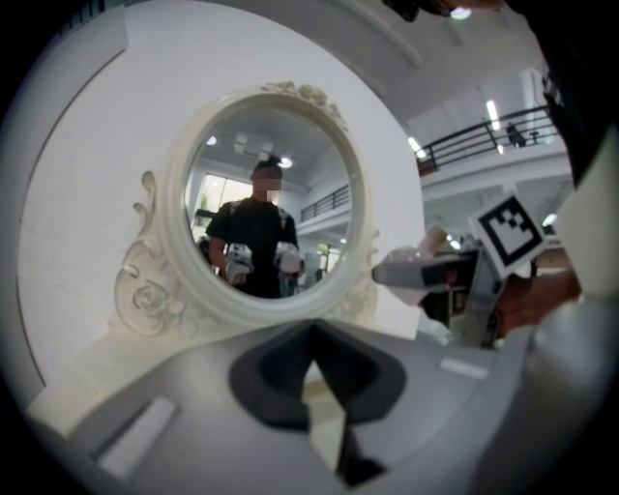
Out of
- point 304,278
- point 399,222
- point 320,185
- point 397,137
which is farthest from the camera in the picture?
point 397,137

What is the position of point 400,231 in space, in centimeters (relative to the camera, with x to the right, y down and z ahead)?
(39.3, -7.0, 57.4)

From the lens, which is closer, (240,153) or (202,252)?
(202,252)

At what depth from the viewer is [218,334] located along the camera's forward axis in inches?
9.09

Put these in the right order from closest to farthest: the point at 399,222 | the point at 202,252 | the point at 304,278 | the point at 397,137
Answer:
the point at 202,252 < the point at 304,278 < the point at 399,222 < the point at 397,137

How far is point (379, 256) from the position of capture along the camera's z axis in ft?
1.538

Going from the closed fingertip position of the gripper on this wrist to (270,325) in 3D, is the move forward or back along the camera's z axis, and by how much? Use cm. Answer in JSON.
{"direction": "forward", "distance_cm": 16.1}

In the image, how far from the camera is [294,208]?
361mm

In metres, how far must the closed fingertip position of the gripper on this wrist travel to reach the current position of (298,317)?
0.217

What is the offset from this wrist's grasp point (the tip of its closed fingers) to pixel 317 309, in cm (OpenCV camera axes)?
(0.9, 9.3, 21.5)

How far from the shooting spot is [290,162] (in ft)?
1.190

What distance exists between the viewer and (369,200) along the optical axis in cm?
42.8

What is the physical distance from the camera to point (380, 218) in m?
0.488

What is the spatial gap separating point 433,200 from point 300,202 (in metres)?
3.174

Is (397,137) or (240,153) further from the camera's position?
(397,137)

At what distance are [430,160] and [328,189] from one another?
3.620m

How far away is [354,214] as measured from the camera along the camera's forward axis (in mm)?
437

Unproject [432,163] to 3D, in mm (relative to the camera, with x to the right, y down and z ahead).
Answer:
(2622, -1801, 2322)

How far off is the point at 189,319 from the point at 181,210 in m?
0.200

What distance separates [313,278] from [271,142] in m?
0.381

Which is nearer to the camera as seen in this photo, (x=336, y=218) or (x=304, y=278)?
(x=304, y=278)

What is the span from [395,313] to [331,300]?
376 millimetres

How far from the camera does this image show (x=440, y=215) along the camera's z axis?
8.597 feet

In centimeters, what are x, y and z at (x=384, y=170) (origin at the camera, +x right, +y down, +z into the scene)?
(31.1, -32.5, 53.4)

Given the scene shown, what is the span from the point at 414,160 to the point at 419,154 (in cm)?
279.9

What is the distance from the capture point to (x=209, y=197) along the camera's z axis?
260 mm

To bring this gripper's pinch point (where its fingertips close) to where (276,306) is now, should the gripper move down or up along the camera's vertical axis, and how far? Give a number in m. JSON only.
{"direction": "down", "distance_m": 0.073}
